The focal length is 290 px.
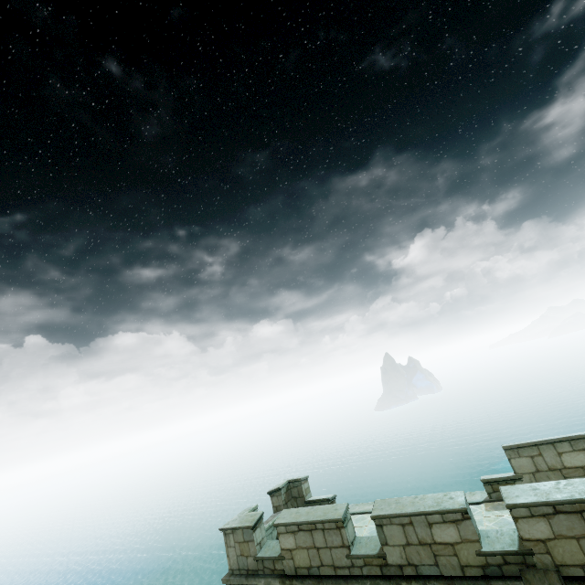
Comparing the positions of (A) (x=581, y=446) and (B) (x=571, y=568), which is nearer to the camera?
(B) (x=571, y=568)

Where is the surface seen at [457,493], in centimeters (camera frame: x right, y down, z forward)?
(392, 476, 694)

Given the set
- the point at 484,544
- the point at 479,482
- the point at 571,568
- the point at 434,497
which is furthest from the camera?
the point at 479,482

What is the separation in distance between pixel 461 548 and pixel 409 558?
47.5 inches

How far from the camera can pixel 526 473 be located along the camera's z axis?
8.58 m

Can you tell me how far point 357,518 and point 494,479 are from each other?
4.66 m

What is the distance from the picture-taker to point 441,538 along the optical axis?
6.56 m

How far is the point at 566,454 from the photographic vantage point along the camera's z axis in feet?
27.0

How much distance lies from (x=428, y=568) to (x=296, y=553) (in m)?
3.44

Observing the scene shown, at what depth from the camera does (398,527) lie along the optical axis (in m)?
6.99

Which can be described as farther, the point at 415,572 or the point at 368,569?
the point at 368,569

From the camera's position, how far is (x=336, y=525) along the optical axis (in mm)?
7676

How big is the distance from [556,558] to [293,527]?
5856 mm

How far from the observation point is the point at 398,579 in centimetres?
673

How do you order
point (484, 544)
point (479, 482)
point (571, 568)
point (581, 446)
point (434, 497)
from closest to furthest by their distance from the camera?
point (571, 568)
point (484, 544)
point (434, 497)
point (581, 446)
point (479, 482)

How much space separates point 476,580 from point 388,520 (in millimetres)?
1860

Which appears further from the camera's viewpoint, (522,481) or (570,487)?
(522,481)

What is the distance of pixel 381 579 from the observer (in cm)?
689

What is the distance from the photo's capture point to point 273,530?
10.4 meters

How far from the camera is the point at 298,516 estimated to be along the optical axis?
837 centimetres

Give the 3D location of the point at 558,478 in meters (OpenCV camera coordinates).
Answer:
(7.50, 5.24, 8.23)

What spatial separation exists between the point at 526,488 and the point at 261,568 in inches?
291

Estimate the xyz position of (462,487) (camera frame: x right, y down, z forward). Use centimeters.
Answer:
(3942, 4537, 6800)
